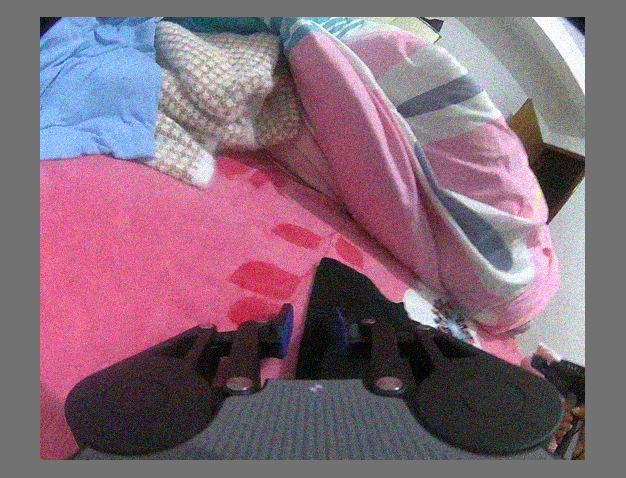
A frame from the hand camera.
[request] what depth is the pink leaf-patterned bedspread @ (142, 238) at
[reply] 134 millimeters
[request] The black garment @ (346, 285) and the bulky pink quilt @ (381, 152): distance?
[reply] 162 millimeters
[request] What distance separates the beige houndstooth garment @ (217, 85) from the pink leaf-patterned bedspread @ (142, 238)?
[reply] 180 millimeters
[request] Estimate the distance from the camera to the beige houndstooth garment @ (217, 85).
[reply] 210 millimeters
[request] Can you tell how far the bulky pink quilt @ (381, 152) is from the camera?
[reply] 274 millimeters
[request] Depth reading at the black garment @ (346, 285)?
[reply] 215 millimeters
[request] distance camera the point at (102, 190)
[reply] 132 millimeters
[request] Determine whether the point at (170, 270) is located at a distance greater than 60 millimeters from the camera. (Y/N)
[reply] Y
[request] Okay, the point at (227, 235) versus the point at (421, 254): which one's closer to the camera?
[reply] The point at (227, 235)
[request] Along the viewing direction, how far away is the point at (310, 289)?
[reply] 206 millimeters
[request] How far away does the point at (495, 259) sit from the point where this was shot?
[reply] 322 millimeters
